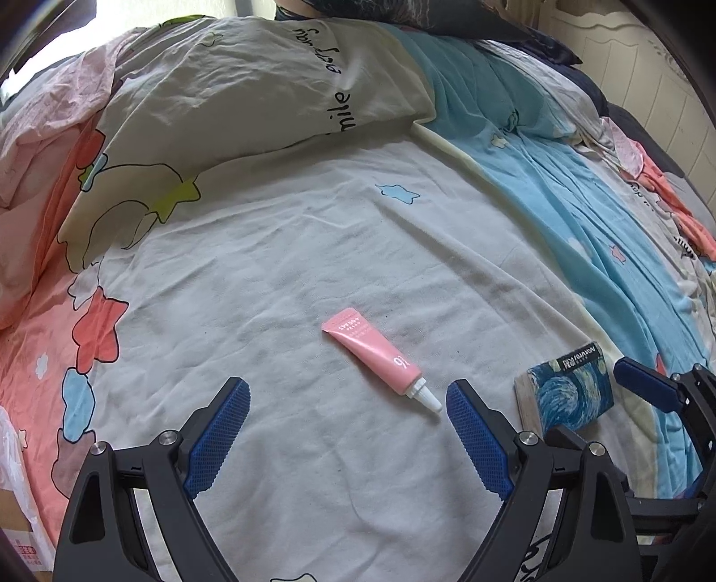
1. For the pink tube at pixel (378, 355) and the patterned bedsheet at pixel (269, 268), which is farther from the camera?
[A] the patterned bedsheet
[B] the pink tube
A
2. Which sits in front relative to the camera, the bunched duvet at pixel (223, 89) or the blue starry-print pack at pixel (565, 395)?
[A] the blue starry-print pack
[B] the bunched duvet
A
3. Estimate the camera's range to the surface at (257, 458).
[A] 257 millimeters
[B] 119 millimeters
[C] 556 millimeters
B
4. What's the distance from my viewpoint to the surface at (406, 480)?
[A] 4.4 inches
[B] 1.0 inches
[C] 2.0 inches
A
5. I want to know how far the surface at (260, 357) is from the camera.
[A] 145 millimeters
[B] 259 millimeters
A
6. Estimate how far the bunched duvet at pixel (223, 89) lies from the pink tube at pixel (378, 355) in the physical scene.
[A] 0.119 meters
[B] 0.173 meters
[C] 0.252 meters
C
